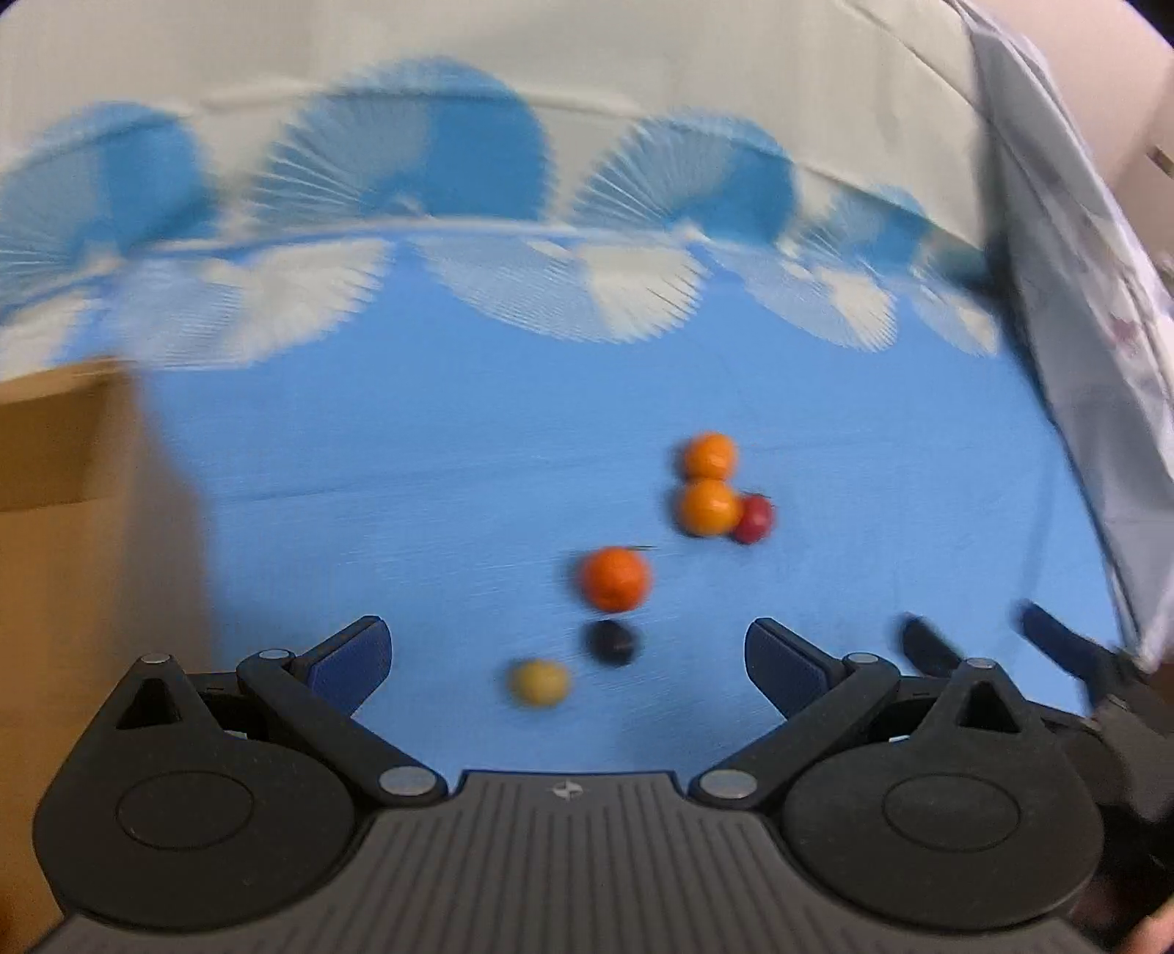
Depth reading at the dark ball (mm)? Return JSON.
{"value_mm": 284}
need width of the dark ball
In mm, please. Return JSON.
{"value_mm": 27}
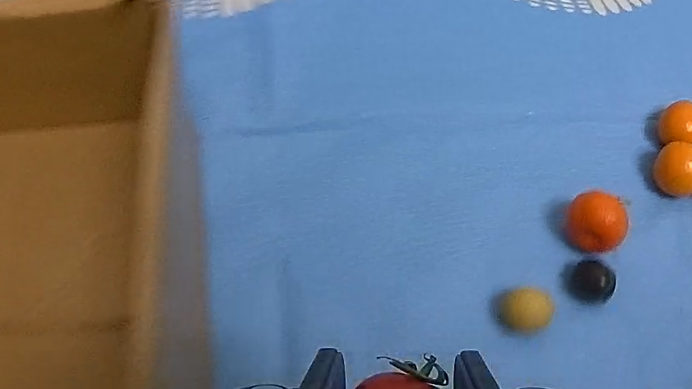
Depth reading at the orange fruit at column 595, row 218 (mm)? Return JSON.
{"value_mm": 341}
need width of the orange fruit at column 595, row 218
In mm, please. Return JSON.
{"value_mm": 38}
